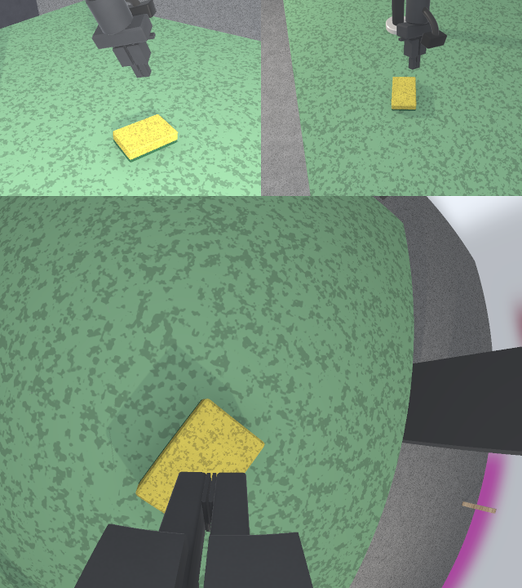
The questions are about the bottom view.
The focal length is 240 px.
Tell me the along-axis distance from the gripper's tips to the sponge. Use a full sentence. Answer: The fingertips would come level with the sponge after a forward move of 98 millimeters.
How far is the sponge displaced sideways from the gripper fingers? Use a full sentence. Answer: The side offset from the fingertips to the sponge works out to 22 millimeters left.
